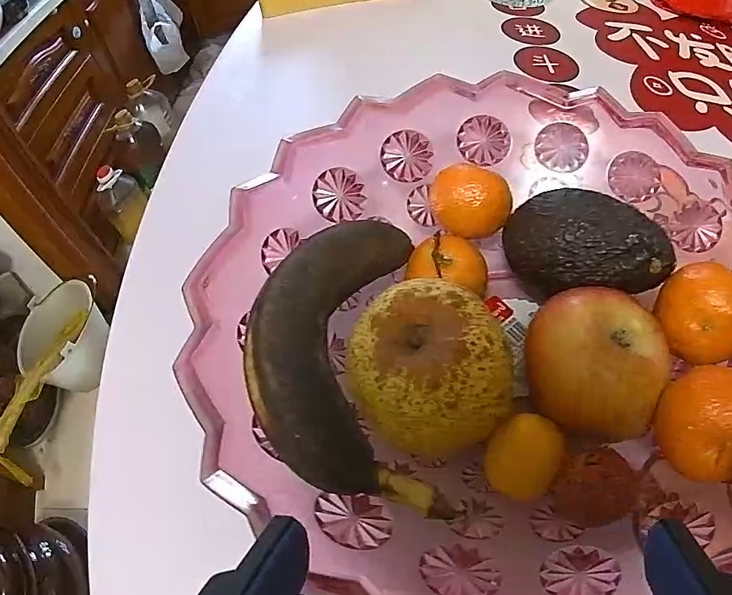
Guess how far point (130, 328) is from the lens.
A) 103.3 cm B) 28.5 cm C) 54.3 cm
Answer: B
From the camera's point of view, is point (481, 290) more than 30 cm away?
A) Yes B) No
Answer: B
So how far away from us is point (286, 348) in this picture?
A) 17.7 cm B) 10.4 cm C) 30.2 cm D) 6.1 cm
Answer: A
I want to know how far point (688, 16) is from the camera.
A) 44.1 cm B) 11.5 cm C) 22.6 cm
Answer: A
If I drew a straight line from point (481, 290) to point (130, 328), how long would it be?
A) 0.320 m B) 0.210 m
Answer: B
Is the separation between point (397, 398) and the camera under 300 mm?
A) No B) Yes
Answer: B
